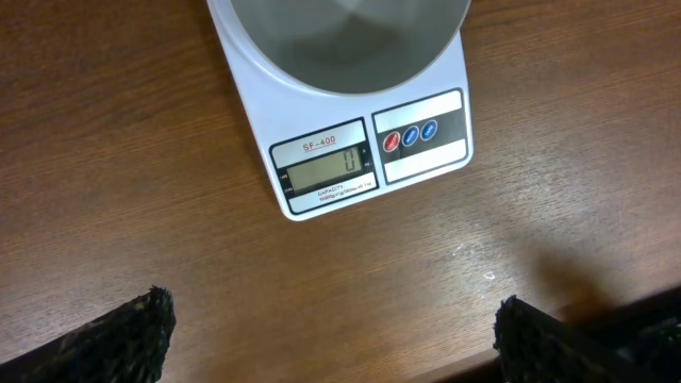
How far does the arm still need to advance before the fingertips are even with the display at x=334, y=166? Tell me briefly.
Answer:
Still 15.8 cm.
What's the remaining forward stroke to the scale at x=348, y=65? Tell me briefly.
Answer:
The scale at x=348, y=65: 14.3 cm.
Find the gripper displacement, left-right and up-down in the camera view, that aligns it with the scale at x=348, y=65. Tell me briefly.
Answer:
Shift it 0.5 cm right and 5.0 cm up.
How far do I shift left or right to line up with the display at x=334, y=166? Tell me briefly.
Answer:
0.4 cm left.
